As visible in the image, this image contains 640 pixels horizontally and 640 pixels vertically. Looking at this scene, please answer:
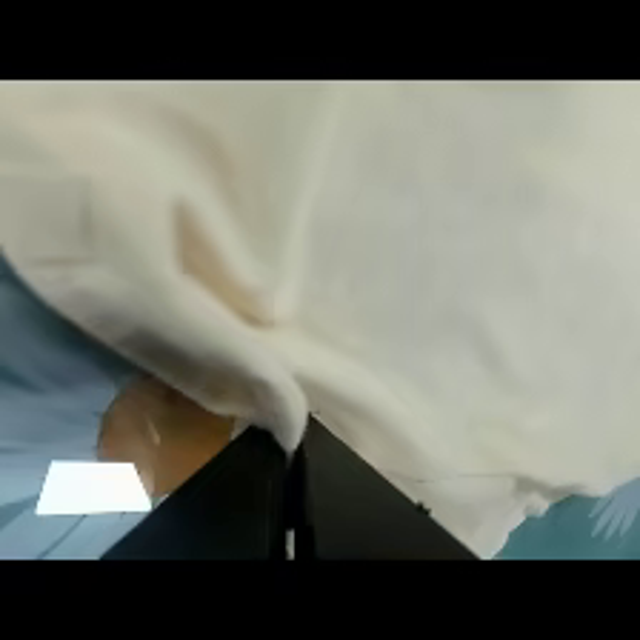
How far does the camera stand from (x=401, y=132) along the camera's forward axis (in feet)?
0.569
